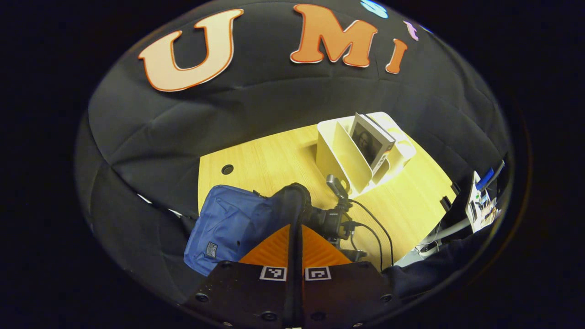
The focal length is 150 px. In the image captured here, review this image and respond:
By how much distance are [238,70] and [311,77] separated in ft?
0.87

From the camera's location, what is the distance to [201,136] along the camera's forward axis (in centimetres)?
51.7

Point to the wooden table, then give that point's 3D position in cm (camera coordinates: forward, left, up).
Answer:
[269,160], at (60.9, 9.2, 3.3)

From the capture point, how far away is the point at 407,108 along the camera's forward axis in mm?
791

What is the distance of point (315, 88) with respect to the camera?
0.50 m

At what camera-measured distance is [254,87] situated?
16.30 inches

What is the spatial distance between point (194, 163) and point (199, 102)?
1.220 feet

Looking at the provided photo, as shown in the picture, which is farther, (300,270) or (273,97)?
(273,97)

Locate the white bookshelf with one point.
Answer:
(340,157)

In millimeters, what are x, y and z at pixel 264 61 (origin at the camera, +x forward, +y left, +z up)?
(327, 81, 360)

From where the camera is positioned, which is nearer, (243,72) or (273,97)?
(243,72)

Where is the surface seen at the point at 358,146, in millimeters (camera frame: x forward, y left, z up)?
(469, -231, 82)

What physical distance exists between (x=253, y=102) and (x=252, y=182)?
1.113 feet

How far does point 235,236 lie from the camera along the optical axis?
312 millimetres

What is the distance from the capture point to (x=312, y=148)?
64.4 centimetres

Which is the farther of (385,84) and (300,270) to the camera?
(385,84)

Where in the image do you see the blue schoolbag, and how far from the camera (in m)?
(219,224), 0.327 m

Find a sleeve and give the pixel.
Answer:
[429, 269]

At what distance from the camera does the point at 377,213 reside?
43.1 cm

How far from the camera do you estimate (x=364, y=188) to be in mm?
493

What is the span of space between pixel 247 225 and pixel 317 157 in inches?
14.59
